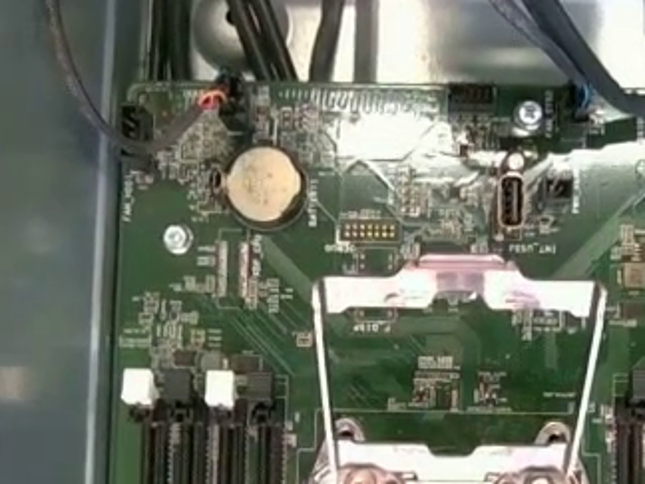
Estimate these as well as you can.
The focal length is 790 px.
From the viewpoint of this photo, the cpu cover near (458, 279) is 0.159 m away.
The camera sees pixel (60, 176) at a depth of 0.200 m.
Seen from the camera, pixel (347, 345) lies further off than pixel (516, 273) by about 0.053 m.
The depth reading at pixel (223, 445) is 0.204 m.
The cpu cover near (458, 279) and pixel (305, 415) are 0.070 m apart.
